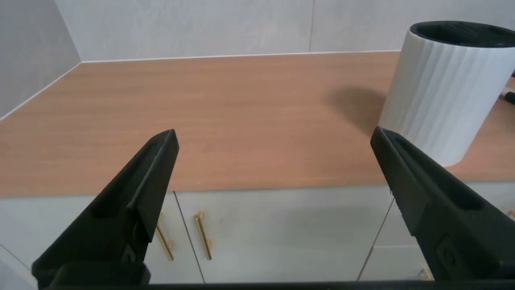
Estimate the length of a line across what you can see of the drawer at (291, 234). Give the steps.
Real span ≈ 36.0 cm
Endpoints: (191, 238), (376, 232)
Span in pixels = √((376 - 191)² + (238 - 232)²) = 185 px
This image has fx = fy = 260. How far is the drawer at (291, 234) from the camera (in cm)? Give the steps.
Depth = focal length × real span / span in pixels = 260 × 36.0 / 185 = 50.6 cm
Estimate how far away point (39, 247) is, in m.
0.539
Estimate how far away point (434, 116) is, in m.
0.355
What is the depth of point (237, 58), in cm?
81.9
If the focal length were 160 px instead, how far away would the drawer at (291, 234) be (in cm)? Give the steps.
Depth = focal length × real span / span in pixels = 160 × 36.0 / 185 = 31.1 cm
